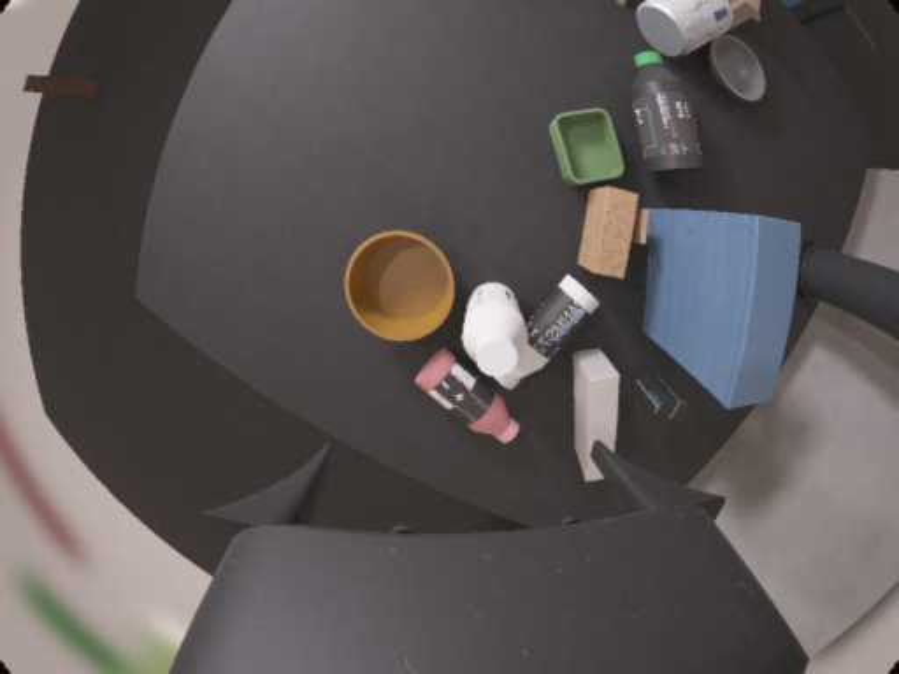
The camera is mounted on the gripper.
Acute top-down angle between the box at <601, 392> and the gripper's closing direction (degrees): 79
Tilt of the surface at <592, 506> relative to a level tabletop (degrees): 0
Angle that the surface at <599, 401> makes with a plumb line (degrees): 89
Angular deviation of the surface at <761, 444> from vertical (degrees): 0
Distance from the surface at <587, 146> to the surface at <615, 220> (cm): 9.9
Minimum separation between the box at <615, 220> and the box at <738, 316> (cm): 4.2
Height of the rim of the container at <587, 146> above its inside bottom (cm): 2.3
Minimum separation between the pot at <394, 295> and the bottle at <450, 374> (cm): 3.3
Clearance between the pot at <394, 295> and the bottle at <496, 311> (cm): 1.7
